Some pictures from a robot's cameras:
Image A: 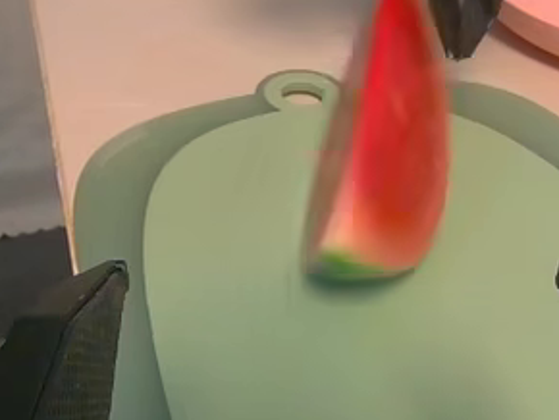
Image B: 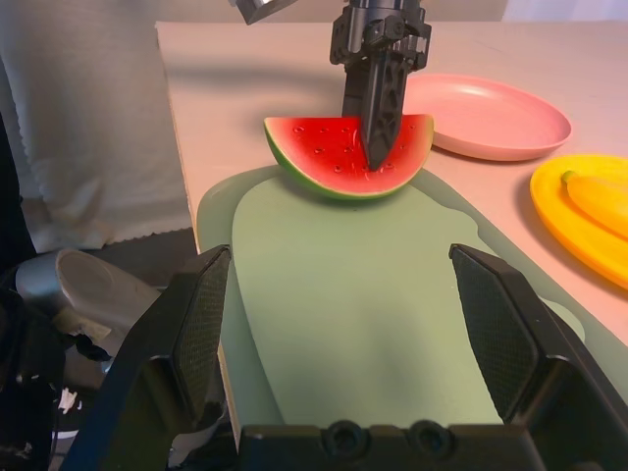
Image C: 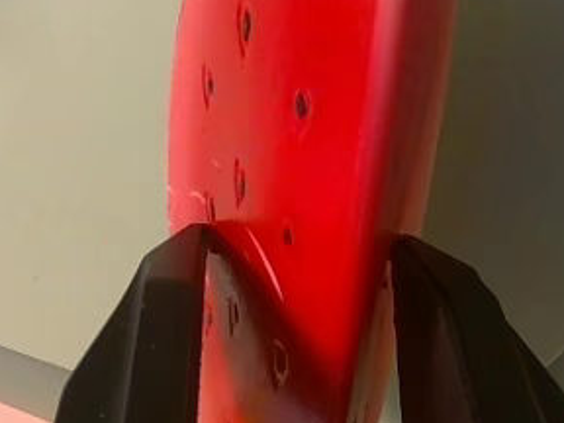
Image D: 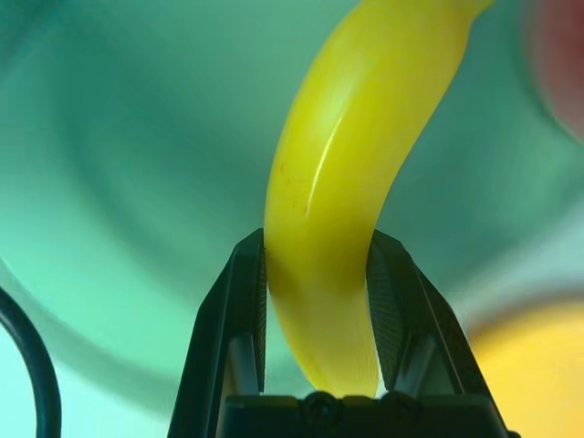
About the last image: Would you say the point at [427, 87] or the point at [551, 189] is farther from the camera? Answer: point at [551, 189]
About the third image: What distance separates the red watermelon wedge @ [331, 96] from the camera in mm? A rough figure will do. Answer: 94
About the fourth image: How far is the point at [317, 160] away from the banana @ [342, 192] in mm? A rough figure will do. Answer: 12
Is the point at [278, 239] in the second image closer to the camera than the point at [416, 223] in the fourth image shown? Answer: no
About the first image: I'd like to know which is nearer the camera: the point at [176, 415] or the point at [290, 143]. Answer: point at [176, 415]
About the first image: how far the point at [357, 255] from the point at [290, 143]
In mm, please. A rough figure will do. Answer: 90
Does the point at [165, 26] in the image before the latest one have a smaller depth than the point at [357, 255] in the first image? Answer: yes
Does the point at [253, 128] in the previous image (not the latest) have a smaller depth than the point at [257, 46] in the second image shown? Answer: yes
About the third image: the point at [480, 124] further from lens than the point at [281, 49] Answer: yes
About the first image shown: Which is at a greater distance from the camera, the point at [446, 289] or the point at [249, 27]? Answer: point at [249, 27]
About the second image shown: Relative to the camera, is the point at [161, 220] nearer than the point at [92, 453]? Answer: no
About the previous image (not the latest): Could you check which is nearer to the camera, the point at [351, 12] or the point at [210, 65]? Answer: point at [351, 12]
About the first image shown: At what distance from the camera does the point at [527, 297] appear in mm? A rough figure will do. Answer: 253
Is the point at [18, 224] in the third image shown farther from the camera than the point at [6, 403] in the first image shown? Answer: yes
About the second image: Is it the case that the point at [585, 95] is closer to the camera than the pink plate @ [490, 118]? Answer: no
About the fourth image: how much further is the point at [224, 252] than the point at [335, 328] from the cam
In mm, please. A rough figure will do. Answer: 44
